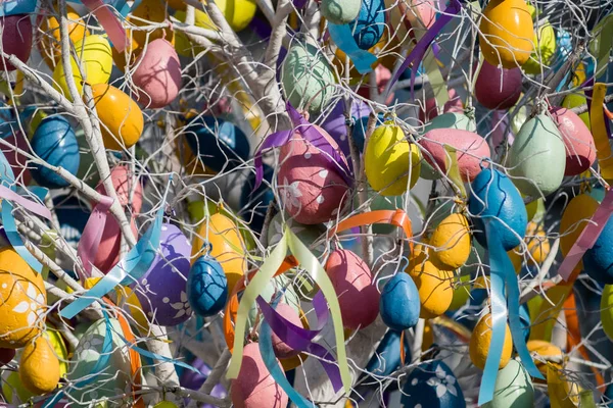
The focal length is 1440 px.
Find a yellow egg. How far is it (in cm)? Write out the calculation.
Position in the image: (222, 246)
Edges: (205, 219), (239, 278)
Size in the image = sqrt((239 - 205)**2 + (278 - 219)**2) = 68 px
True size ~ 5.1 cm
Distance from the camera = focal length * true size / size in the image = 1440 * 5.1 / 68 = 108.0 cm
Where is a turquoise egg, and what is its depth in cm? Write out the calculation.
Position in the image: (537, 157)
Edges: (535, 196), (540, 114)
Size in the image = sqrt((540 - 535)**2 + (196 - 114)**2) = 82 px
True size ~ 5.8 cm
Distance from the camera = focal length * true size / size in the image = 1440 * 5.8 / 82 = 101.9 cm
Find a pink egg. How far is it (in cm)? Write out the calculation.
Position in the image: (310, 182)
Edges: (297, 133), (321, 221)
Size in the image = sqrt((321 - 297)**2 + (221 - 133)**2) = 91 px
True size ~ 6.6 cm
Distance from the camera = focal length * true size / size in the image = 1440 * 6.6 / 91 = 104.4 cm
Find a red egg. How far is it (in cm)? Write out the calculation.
Position in the image: (354, 289)
Edges: (340, 250), (366, 325)
Size in the image = sqrt((366 - 340)**2 + (325 - 250)**2) = 79 px
True size ~ 5.7 cm
Distance from the camera = focal length * true size / size in the image = 1440 * 5.7 / 79 = 103.9 cm
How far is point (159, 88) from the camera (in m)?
1.118
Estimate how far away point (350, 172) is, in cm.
106.3
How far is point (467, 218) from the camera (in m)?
1.017
